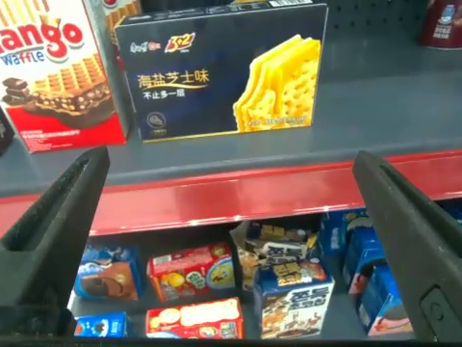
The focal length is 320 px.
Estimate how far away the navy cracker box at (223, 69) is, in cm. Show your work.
Actual size ≈ 15.6 cm
Opposite edges: (127, 78), (319, 61)
Size in pixels = √((319 - 127)² + (78 - 61)²) = 193 px
Distance from the camera = focal length · actual size / size in pixels = 320 · 15.6 / 193 = 25.9 cm
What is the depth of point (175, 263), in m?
0.567
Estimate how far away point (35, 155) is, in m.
0.295
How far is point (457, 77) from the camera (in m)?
0.339
